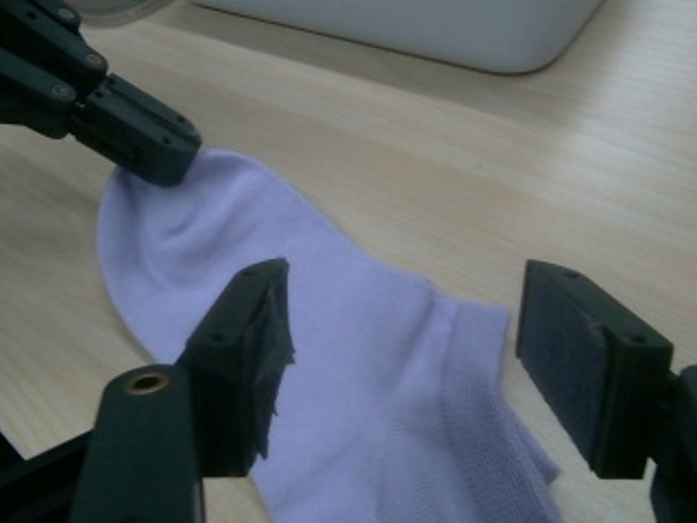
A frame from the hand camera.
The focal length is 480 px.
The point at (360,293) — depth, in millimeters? 177
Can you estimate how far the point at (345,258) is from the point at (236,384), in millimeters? 123
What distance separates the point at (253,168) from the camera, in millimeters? 216
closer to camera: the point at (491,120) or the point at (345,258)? point at (345,258)
